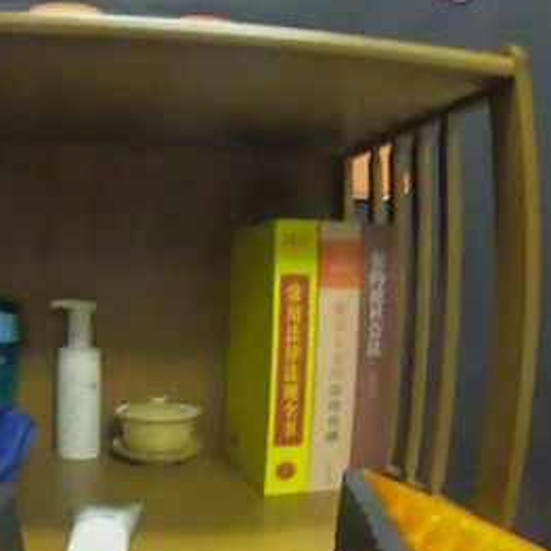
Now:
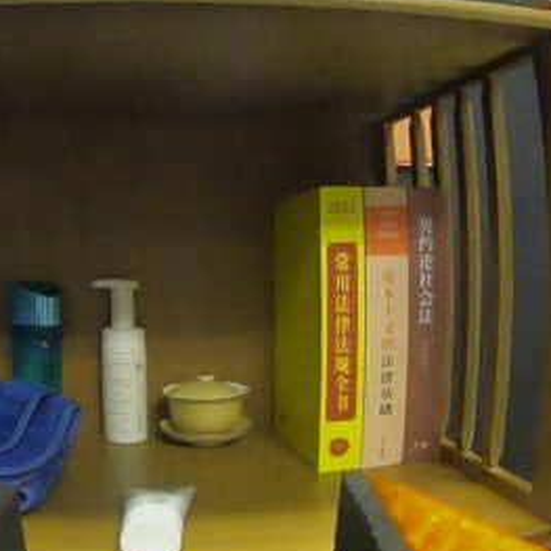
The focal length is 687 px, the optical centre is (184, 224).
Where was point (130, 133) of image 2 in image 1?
[95, 156]
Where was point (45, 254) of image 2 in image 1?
[5, 272]
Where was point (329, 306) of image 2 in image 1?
[281, 335]
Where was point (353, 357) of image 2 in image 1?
[301, 385]
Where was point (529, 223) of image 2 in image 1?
[482, 257]
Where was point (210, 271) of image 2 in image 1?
[166, 295]
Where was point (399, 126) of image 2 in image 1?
[358, 161]
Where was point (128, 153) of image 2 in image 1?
[92, 177]
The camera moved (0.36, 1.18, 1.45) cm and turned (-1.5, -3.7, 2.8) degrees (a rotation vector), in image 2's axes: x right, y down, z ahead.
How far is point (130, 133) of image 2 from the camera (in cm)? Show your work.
In image 1: (95, 156)
Lens distortion: too large to triangulate
Depth: about 75.2 cm
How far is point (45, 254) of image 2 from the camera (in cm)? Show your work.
In image 1: (5, 272)
Lens distortion: too large to triangulate
Depth: about 73.7 cm
